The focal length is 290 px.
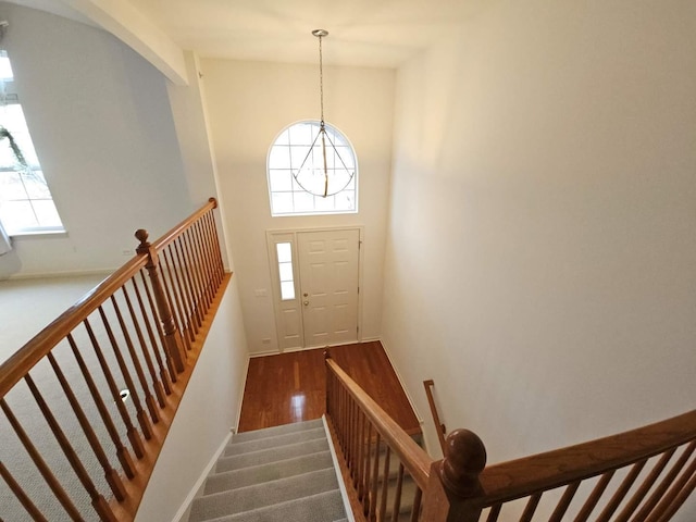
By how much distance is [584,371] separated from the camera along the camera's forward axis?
1.39m

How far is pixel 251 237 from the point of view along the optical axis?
3.94 meters

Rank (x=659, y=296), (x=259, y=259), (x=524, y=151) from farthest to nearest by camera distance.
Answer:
(x=259, y=259) > (x=524, y=151) > (x=659, y=296)

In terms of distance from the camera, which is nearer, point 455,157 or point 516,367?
point 516,367

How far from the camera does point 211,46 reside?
2.78 m

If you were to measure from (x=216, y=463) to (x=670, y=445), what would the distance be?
3.00m

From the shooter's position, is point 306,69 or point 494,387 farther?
point 306,69

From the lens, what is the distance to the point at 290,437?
2863mm

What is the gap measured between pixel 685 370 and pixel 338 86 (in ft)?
12.3

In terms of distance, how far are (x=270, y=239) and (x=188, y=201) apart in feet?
3.71

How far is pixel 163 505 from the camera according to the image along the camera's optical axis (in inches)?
61.7

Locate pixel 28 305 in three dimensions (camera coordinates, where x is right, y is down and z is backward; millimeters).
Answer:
(-3440, 475, -3105)

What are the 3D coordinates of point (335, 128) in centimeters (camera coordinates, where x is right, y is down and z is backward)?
(-16, -170, -370)

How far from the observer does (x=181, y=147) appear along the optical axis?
3.15 metres

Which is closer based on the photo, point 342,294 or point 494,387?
point 494,387

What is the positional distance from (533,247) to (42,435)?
307cm

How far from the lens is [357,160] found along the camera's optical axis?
384cm

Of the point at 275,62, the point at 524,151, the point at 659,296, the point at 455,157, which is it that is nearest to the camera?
the point at 659,296

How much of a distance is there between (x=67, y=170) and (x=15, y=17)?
1.50m

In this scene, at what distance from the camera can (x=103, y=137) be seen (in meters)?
3.44

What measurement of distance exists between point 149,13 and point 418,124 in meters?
2.45

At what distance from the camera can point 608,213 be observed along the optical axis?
1257mm

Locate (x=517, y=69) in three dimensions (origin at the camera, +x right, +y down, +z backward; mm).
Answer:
(1017, -1154, -1732)
